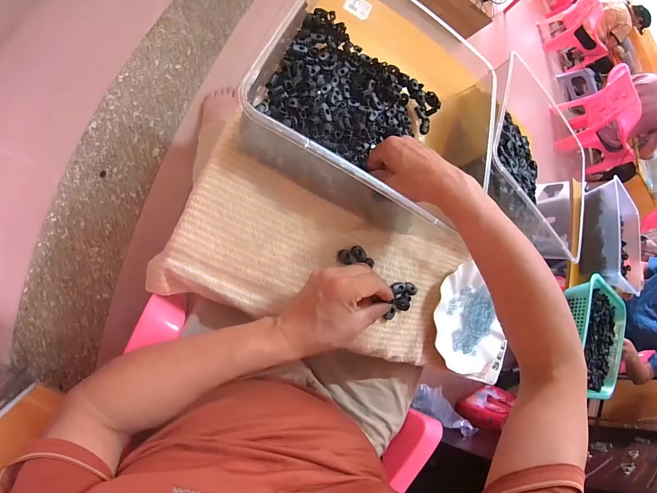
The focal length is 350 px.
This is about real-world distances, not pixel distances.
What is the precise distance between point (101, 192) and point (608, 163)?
2827 millimetres

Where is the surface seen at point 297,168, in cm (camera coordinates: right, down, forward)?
(-3.6, -9.2, 40.6)

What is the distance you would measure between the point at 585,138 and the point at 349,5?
6.802 feet

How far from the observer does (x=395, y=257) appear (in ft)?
1.63

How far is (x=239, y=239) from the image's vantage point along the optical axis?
0.40 meters

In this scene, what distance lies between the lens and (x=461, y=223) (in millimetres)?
346

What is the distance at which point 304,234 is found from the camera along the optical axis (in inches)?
16.95

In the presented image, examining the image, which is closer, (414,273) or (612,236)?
(414,273)

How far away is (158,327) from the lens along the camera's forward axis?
1.151ft

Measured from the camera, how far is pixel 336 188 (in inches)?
17.19

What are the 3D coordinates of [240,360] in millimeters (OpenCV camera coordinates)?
(-80, 106, 302)

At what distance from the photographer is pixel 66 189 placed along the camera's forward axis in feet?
2.26

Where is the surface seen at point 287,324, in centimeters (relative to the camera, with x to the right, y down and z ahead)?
(-4.0, 7.7, 33.5)

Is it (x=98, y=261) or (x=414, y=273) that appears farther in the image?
(x=98, y=261)

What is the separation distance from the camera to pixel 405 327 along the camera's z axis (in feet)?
1.60

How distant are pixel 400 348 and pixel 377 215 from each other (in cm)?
19.4

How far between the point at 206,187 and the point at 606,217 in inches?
39.41

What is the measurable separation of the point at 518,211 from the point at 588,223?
1.906 feet

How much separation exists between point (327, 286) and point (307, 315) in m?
0.04

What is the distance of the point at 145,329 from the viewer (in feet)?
1.12
